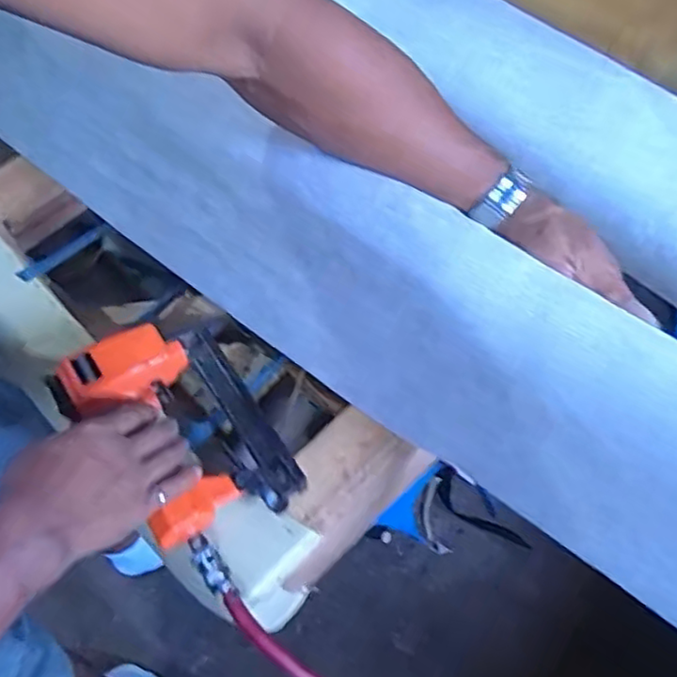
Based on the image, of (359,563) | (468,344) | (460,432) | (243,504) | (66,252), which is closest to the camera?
(468,344)

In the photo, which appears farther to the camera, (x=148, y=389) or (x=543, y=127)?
(x=543, y=127)

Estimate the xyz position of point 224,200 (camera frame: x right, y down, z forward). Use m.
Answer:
(-0.094, -0.113, 0.530)

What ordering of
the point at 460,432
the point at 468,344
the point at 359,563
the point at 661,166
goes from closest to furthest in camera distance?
1. the point at 468,344
2. the point at 460,432
3. the point at 661,166
4. the point at 359,563

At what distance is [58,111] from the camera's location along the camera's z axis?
0.614 meters

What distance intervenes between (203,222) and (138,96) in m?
0.112

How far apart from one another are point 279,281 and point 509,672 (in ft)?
3.124

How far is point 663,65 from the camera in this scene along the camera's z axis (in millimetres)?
683

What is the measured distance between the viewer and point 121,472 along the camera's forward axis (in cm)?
46.6

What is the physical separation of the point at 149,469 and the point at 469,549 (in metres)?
0.843

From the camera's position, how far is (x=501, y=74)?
2.341ft

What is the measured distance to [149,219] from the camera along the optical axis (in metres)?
0.623

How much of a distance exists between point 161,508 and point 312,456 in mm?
148

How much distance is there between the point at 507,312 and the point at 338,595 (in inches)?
30.55

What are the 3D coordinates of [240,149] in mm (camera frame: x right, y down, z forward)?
(-75, -144, 492)

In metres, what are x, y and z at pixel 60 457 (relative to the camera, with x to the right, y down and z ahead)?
(-0.195, 0.083, 0.455)

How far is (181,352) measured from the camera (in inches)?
23.90

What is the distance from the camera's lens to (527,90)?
70.1cm

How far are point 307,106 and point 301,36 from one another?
0.042 meters

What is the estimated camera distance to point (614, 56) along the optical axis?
2.337 ft

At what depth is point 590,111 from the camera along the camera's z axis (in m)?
0.676

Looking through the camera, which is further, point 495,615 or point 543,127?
point 495,615

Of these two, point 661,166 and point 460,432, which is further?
point 661,166
